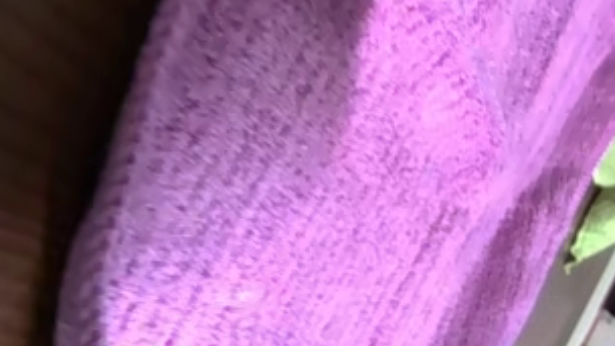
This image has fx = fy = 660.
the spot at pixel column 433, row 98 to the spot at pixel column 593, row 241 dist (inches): 18.6
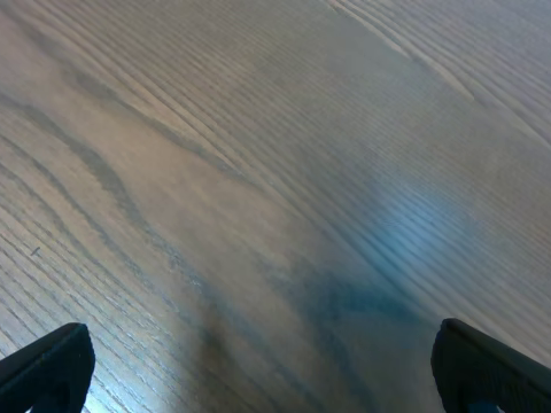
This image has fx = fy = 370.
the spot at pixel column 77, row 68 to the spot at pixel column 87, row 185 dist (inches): 3.7
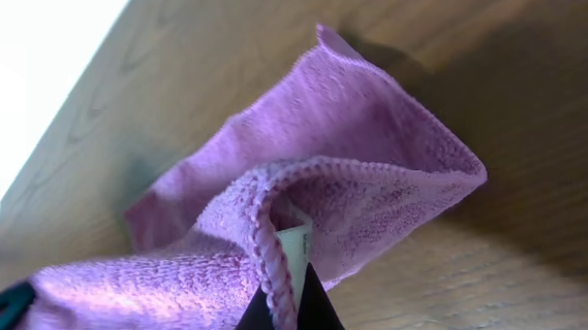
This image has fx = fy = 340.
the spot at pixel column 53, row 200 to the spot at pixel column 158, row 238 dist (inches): 14.2
